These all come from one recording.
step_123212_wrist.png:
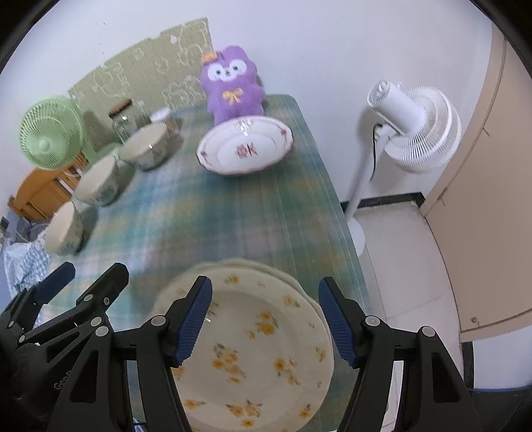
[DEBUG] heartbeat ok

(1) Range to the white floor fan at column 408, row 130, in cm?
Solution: 40.1 centimeters
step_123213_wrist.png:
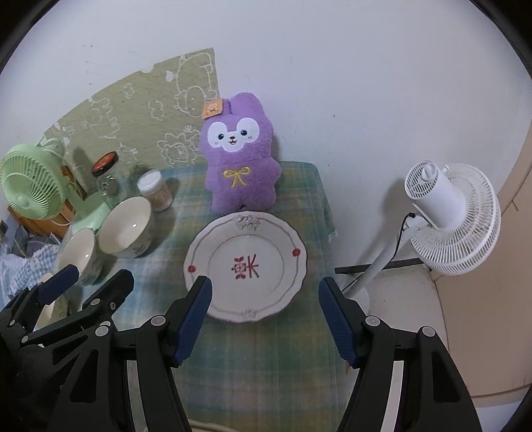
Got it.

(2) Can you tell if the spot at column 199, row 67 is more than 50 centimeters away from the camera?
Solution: no
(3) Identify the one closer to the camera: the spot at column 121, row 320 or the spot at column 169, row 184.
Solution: the spot at column 121, row 320
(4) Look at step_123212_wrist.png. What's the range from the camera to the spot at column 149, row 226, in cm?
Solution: 31.4 centimeters
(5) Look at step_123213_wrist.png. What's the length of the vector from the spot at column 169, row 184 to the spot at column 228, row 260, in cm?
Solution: 26.6 centimeters
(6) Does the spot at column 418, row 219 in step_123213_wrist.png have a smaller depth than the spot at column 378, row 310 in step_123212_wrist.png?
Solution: yes
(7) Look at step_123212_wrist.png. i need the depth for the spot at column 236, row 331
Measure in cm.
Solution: 19.4 centimeters
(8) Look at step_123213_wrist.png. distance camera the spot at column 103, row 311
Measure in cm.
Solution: 7.8 centimeters
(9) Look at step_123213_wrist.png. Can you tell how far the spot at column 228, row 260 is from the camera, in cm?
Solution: 31.0 centimeters
